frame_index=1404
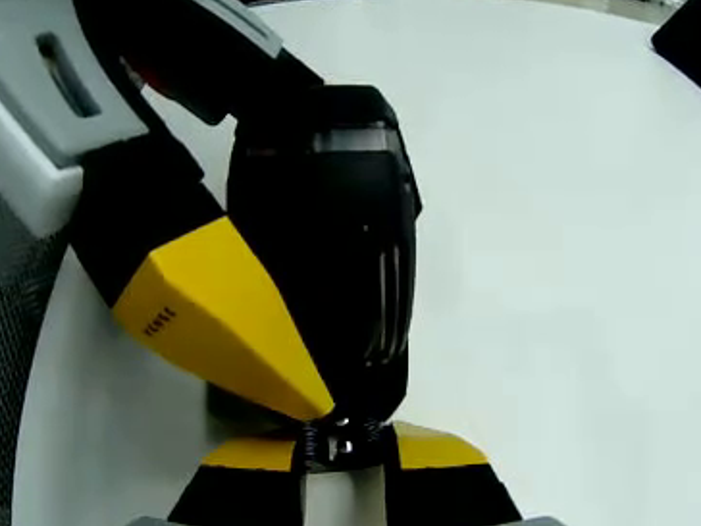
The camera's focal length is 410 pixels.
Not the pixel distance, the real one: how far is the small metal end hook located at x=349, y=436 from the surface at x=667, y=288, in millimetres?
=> 163mm
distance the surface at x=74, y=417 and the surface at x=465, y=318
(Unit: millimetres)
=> 157mm
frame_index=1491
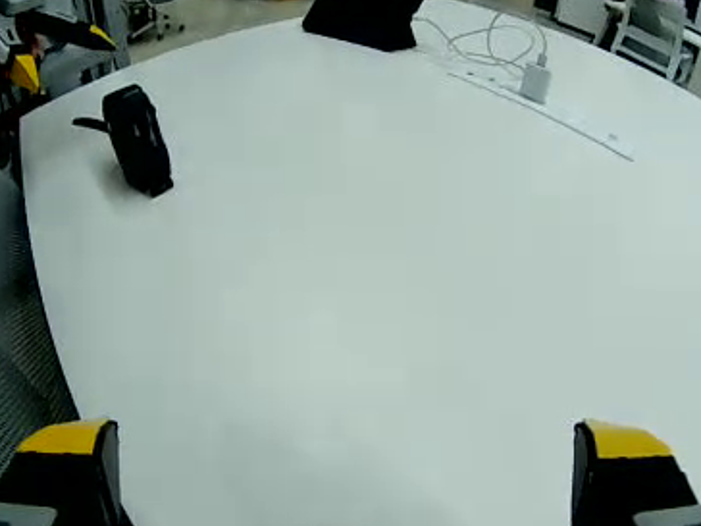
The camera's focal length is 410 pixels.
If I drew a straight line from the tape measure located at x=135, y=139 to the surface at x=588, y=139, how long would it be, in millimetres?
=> 519mm
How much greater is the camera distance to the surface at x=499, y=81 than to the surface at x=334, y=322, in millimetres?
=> 292mm
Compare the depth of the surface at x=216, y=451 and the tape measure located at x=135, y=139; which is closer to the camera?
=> The surface at x=216, y=451
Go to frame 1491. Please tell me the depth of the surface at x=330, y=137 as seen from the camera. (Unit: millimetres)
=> 414mm
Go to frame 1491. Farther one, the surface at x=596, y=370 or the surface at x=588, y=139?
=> The surface at x=588, y=139
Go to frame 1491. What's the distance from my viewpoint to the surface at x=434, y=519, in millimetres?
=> 175mm
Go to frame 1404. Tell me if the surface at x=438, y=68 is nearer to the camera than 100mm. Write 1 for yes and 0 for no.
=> 0
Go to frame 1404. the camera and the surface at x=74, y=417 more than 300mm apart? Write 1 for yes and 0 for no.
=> 0
